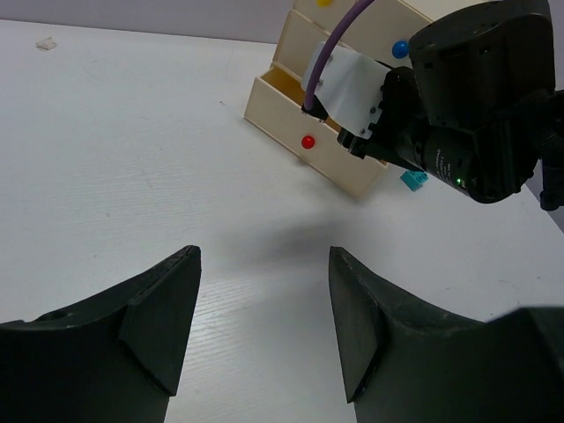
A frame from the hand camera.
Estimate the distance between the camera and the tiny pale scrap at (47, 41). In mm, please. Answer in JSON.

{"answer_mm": 511}

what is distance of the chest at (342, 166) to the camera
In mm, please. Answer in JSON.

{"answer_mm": 506}

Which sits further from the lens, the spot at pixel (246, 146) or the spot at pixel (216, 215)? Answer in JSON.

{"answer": "spot at pixel (246, 146)"}

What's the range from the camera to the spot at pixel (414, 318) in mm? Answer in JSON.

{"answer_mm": 70}

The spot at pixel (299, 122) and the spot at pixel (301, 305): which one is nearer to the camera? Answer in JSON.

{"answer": "spot at pixel (301, 305)"}

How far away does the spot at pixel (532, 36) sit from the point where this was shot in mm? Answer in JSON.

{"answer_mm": 182}

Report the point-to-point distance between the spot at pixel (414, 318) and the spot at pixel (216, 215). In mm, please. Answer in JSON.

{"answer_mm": 388}

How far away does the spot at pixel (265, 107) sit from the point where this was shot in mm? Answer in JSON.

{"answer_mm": 512}

